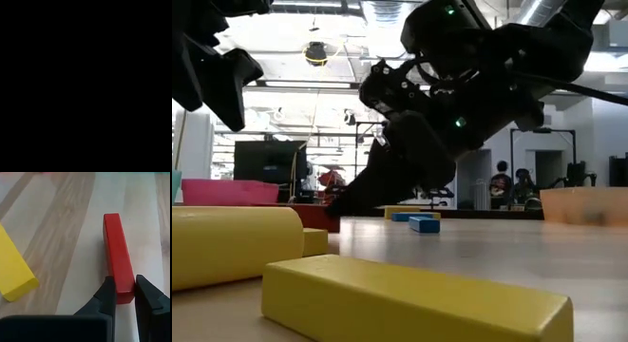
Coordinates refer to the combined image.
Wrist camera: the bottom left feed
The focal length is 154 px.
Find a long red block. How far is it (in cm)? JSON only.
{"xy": [117, 254], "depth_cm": 11.6}
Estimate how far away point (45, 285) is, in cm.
13.0
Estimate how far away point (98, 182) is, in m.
0.22
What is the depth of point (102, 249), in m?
0.15
